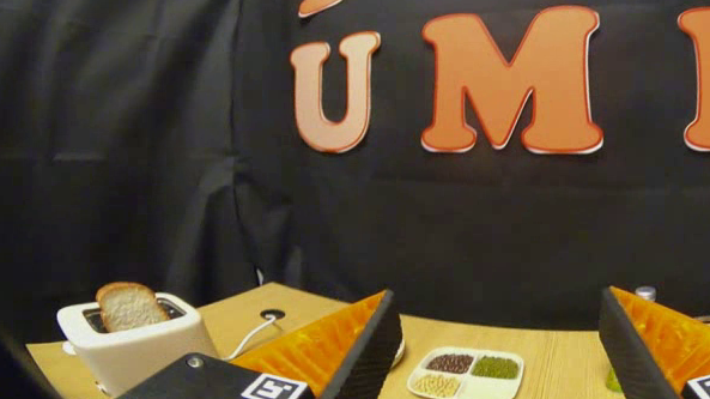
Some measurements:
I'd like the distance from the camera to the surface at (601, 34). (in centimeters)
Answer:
~57.9 cm.
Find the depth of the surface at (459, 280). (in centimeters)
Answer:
~85.9 cm.
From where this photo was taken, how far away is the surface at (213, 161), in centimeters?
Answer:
~127.8 cm.
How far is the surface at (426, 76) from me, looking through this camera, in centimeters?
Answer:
~83.3 cm.
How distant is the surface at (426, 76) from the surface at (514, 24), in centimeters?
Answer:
~23.8 cm.
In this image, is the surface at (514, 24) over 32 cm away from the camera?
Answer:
Yes.
